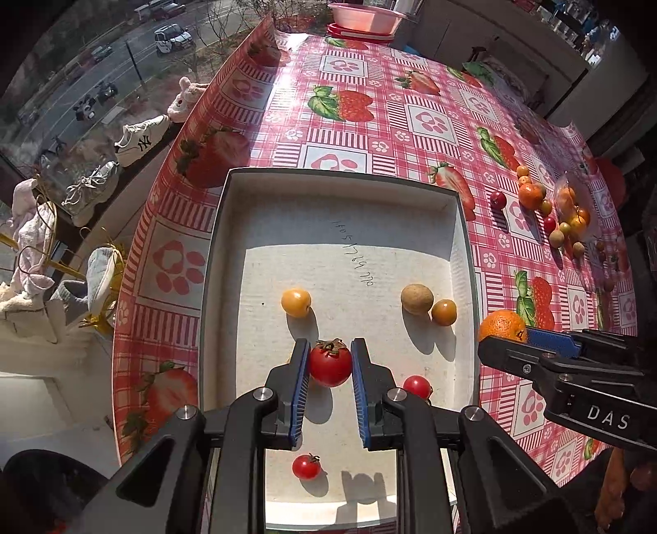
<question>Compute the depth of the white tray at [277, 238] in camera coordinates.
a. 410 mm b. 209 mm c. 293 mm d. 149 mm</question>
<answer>b</answer>
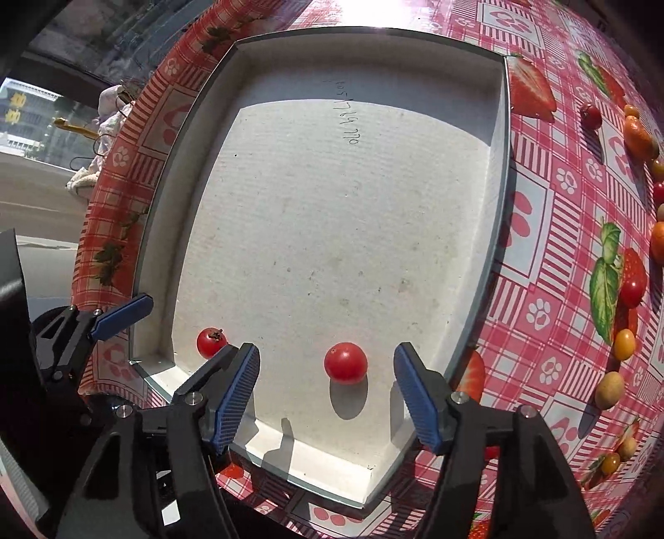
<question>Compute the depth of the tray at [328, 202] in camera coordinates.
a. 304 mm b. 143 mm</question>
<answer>b</answer>
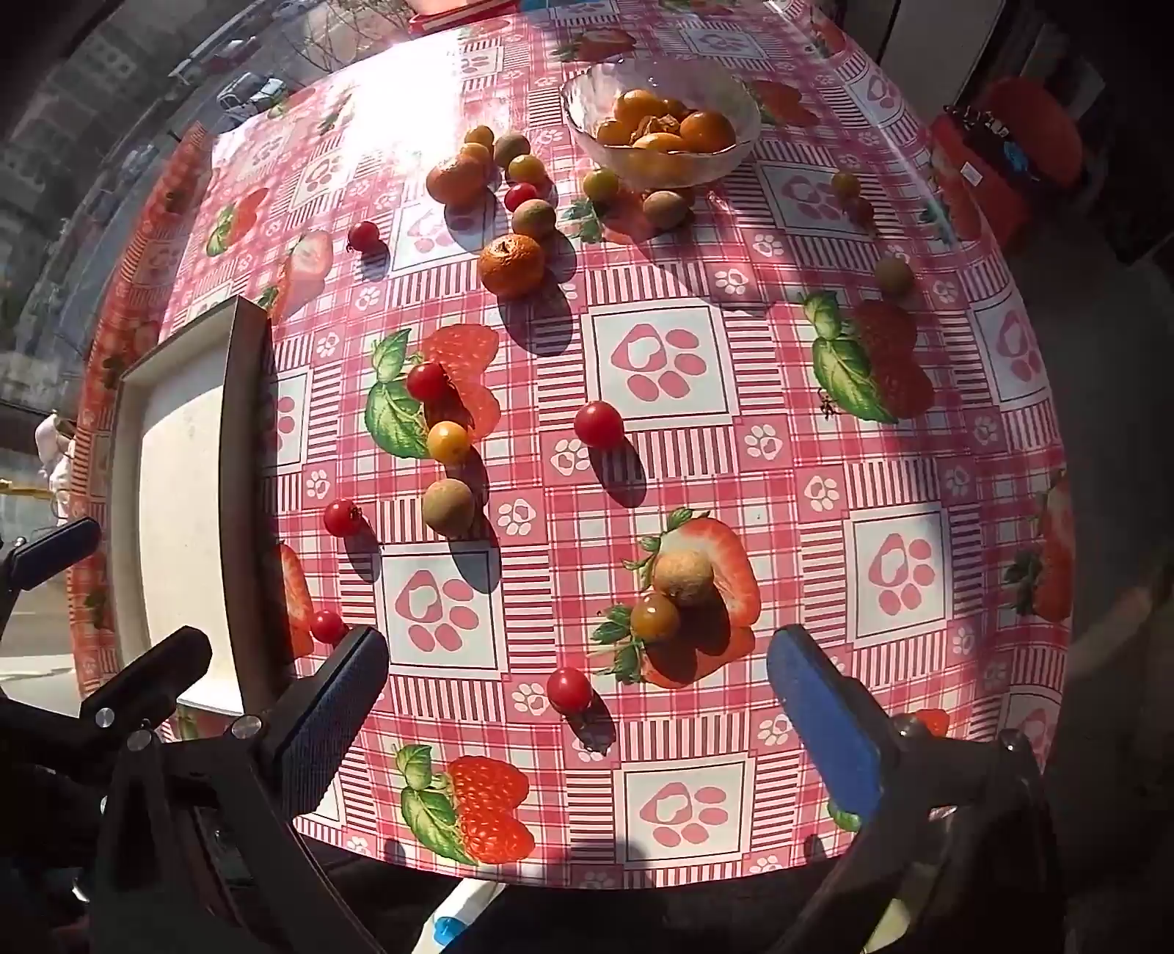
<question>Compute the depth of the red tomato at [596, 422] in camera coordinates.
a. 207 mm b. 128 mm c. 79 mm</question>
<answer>a</answer>
